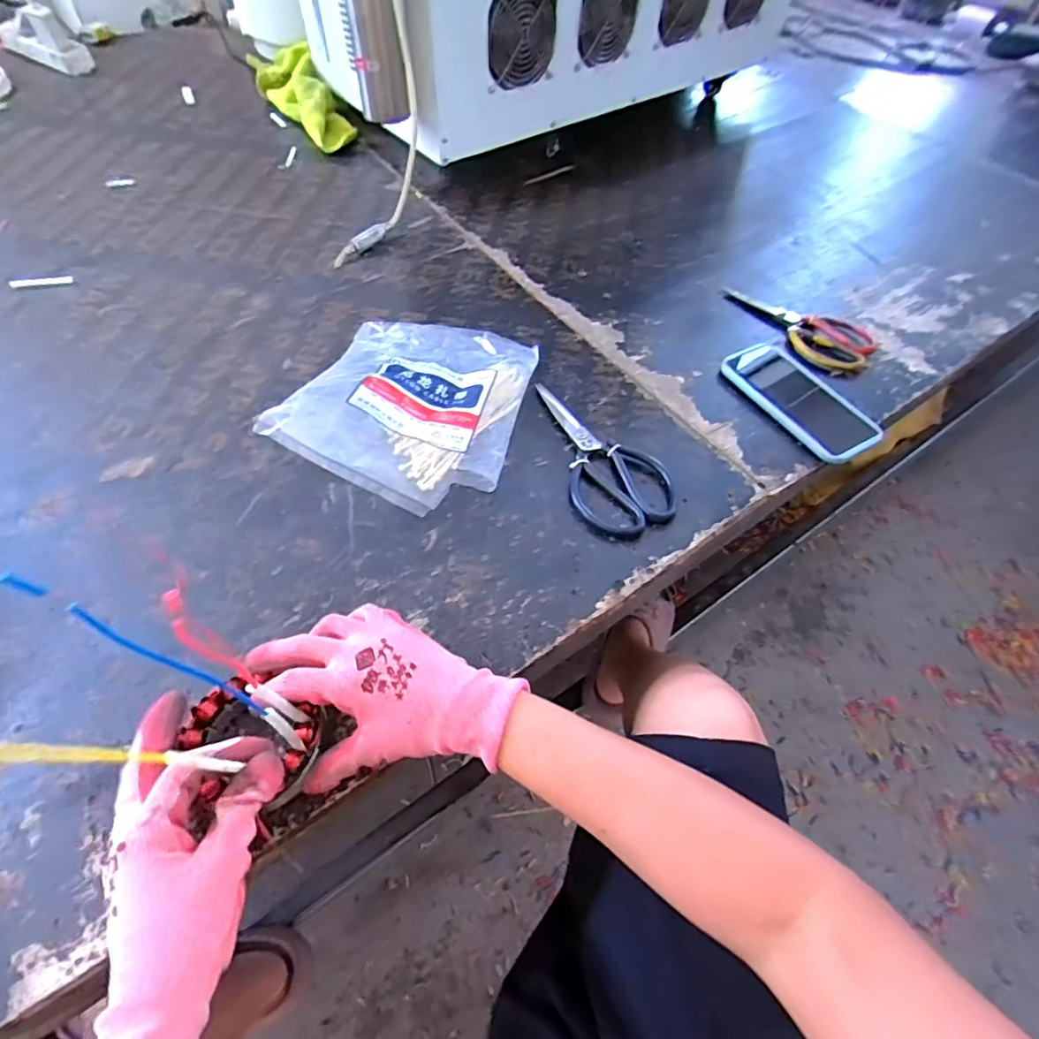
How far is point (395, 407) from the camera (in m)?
0.52
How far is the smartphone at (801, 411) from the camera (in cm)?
61.2
